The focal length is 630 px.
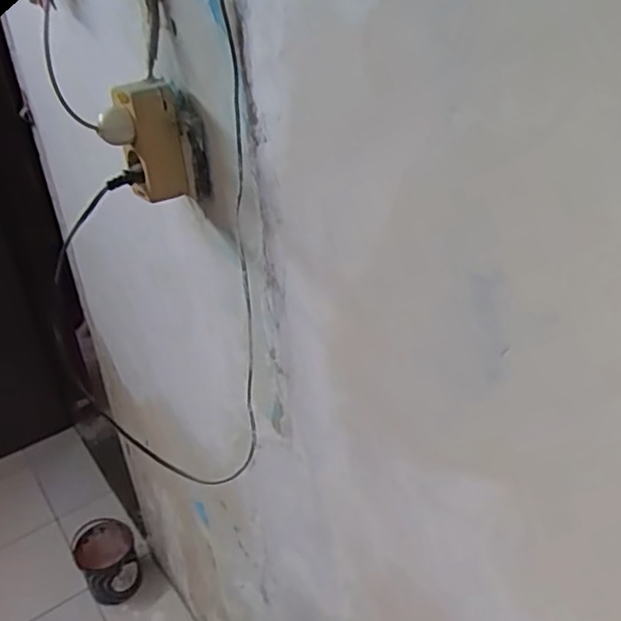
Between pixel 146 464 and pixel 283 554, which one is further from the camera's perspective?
pixel 146 464

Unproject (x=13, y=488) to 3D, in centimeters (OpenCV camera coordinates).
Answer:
(-94.7, 56.8, 198.9)

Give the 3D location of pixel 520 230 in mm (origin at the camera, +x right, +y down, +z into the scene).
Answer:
(118, -45, 355)

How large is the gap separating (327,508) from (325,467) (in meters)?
0.064

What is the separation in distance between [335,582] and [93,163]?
2.587 feet

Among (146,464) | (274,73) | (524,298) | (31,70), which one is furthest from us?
(146,464)

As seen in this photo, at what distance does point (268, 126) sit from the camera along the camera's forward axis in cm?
49.1

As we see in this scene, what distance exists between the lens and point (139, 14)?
598 millimetres

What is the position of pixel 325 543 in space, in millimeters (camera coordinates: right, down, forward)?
(17, 275, 740)

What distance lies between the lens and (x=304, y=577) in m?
0.828

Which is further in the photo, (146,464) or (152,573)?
(152,573)

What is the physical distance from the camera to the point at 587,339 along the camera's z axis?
1.084 ft

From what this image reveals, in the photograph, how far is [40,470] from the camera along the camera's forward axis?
2062 millimetres

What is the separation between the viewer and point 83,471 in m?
2.077

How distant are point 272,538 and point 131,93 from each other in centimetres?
61.7

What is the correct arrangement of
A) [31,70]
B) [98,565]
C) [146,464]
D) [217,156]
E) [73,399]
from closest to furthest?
[217,156]
[31,70]
[146,464]
[98,565]
[73,399]

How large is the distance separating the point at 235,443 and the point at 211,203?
0.378m

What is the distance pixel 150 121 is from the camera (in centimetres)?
57.9

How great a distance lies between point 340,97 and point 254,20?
92 mm

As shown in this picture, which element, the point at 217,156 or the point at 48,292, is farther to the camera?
the point at 48,292

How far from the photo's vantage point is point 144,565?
177.6 cm

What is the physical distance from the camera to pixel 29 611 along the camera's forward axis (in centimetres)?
166.1

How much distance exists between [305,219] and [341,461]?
24.7 centimetres
